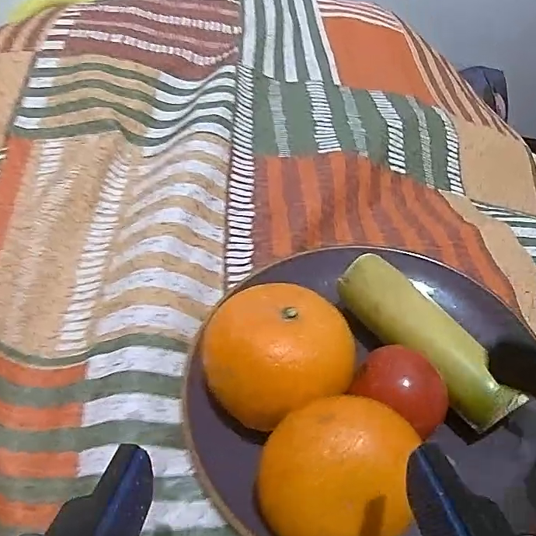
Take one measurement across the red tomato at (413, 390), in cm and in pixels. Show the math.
Real span: about 4.3 cm
Edge pixels: (364, 360), (447, 412)
Span in pixels = sqrt((447 - 364)^2 + (412 - 360)^2) = 98 px
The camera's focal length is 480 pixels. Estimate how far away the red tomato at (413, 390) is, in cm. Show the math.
Depth = focal length * real span / span in pixels = 480 * 4.3 / 98 = 21.1 cm
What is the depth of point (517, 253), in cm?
32.0
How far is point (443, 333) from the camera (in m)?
0.223
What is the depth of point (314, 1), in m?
0.530
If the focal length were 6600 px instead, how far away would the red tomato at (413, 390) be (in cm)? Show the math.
Depth = focal length * real span / span in pixels = 6600 * 4.3 / 98 = 289.6 cm
